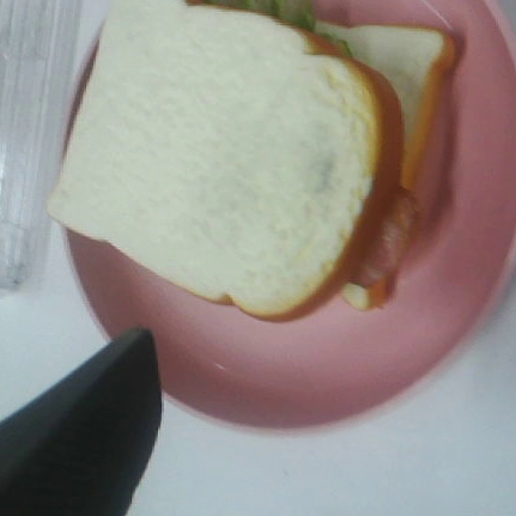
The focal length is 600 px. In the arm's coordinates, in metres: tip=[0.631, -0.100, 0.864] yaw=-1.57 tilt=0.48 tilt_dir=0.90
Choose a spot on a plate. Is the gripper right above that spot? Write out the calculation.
Plate: at (325, 366)
Going straight down, the gripper lands at: (450, 269)
Gap right in the image ≈ -0.052 m
Gap up in the image ≈ -0.045 m
Image right, in the arm's axes = (cos(yaw), sin(yaw)) = (cos(-1.57), sin(-1.57)) = (0.001, -1.000)
Image up, in the arm's axes = (-sin(yaw), cos(yaw)) = (1.000, 0.001)
Move = gap right × image right + gap up × image up = -0.052 × (0.001, -1.000) + (-0.045) × (1.000, 0.001) = (-0.045, 0.052) m
Target = tip + move = (0.631, -0.100) + (-0.045, 0.052) = (0.586, -0.048) m
Length of the move = √((-0.045)² + 0.052²) = 0.069 m
Lined up (within 0.02 m)? 0.069 ≥ 0.02, so no
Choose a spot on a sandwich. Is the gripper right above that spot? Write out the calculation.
Sandwich: at (248, 138)
Going straight down, the gripper lands at: (450, 269)
Gap right in the image ≈ -0.064 m
Gap up in the image ≈ 0.049 m
Image right, in the arm's axes = (cos(yaw), sin(yaw)) = (cos(-1.57), sin(-1.57)) = (0.001, -1.000)
Image up, in the arm's axes = (-sin(yaw), cos(yaw)) = (1.000, 0.001)
Move = gap right × image right + gap up × image up = -0.064 × (0.001, -1.000) + 0.049 × (1.000, 0.001) = (0.049, 0.064) m
Target = tip + move = (0.631, -0.100) + (0.049, 0.064) = (0.680, -0.036) m
Length of the move = √(0.049² + 0.064²) = 0.081 m
Lined up (within 0.02 m)? 0.081 ≥ 0.02, so no
